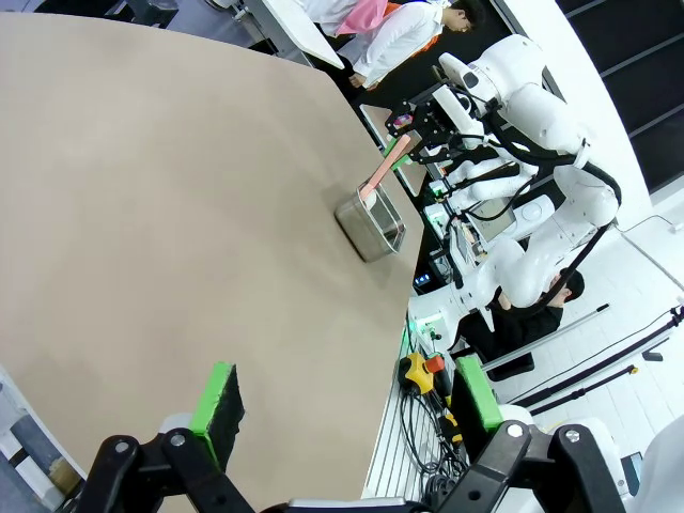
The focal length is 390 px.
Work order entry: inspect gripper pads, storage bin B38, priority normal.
Operator: Tell me how far into the scene the point at x=179, y=345 sits, measured from the camera.
Robot: 27 cm
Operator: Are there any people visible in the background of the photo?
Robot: Yes, people are visible in the background.
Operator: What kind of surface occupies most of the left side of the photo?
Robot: It is a plain, smooth, tan tabletop.
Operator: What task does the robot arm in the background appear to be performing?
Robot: Handling an item at a metal container
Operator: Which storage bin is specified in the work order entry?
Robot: The work order entry specifies storage bin B38.
Operator: If you measured from the camera, would the spot seen at x=161, y=214 or the point at x=671, y=285 be closer?
Robot: the spot seen at x=161, y=214
